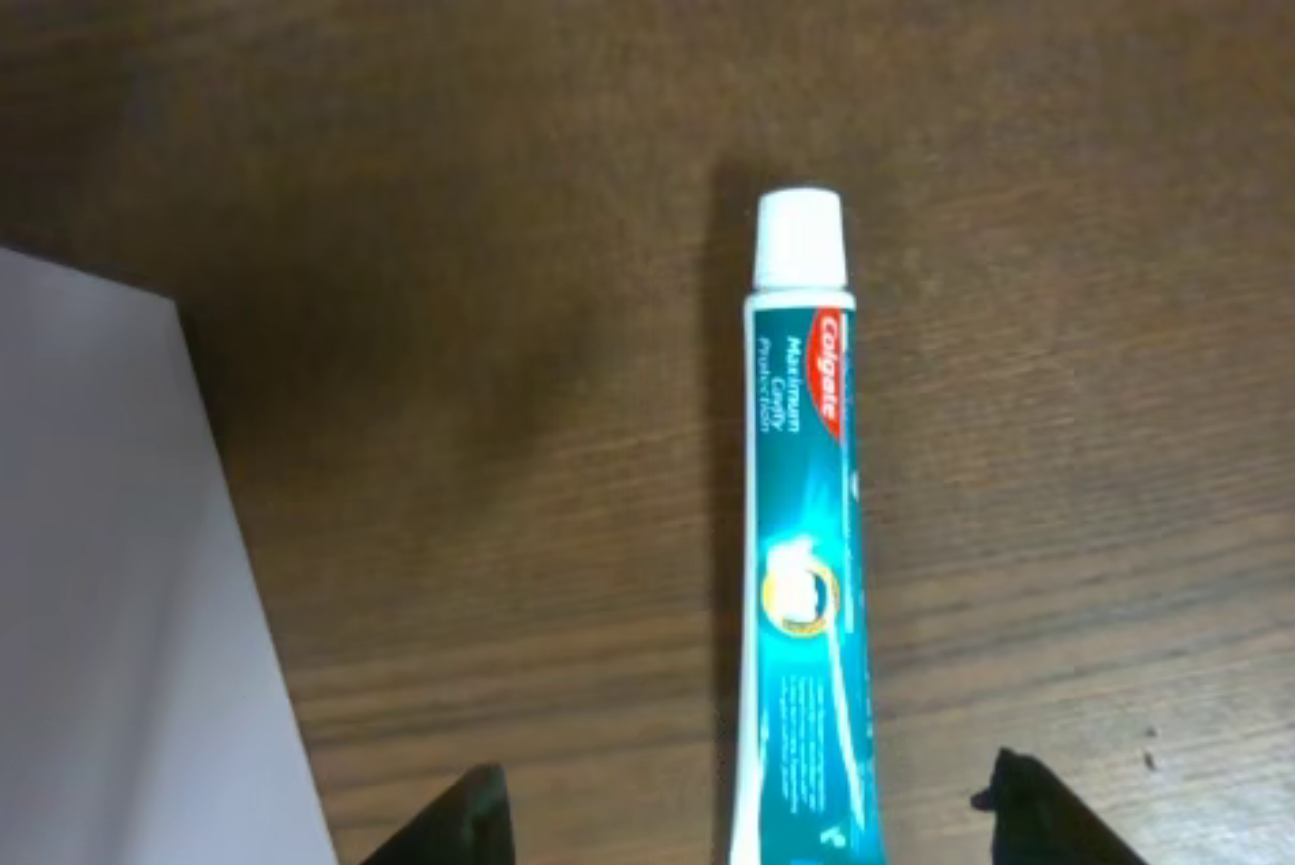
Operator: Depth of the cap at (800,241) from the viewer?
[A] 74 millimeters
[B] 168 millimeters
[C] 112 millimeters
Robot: B
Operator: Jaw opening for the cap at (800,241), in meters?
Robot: 0.016 meters
